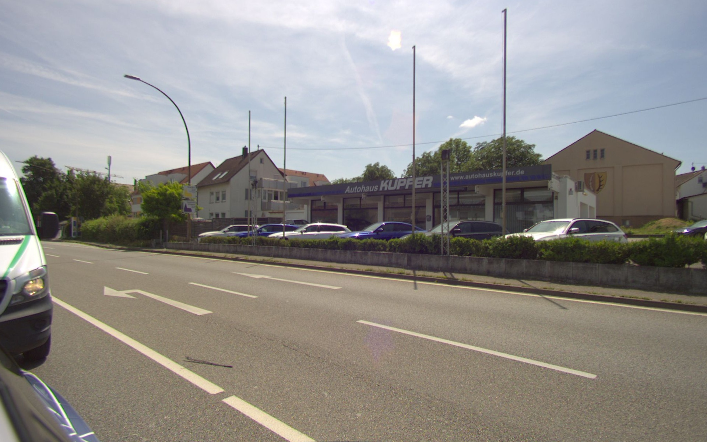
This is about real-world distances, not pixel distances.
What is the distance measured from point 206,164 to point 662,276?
69.6m

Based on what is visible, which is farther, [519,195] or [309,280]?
[519,195]

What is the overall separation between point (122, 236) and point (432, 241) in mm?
28357

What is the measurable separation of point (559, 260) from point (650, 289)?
5.62ft

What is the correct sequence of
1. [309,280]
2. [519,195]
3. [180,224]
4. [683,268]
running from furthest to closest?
[180,224] > [519,195] > [309,280] > [683,268]

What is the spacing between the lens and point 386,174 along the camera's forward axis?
5683 cm

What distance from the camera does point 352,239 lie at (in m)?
13.5

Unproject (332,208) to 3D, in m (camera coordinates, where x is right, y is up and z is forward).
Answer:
(-1.41, 1.01, 33.52)

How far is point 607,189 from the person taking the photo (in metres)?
45.6

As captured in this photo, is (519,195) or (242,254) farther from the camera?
(519,195)

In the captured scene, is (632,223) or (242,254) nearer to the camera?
(242,254)

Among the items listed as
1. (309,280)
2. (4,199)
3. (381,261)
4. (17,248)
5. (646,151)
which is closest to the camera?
(17,248)

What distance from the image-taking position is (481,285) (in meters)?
8.39

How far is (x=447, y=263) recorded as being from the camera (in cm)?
1050

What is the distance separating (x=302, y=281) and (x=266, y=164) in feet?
142

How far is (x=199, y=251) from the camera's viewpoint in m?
20.8

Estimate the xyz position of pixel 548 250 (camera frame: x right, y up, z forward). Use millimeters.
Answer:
(4801, -711, 8797)

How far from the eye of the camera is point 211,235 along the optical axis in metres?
24.1

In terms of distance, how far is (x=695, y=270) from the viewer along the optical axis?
6929 millimetres

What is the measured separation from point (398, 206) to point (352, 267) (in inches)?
732

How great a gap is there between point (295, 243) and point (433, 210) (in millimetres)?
12028

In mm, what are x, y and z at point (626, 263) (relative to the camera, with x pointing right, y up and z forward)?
(6025, -930, 7953)

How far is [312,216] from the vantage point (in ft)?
106
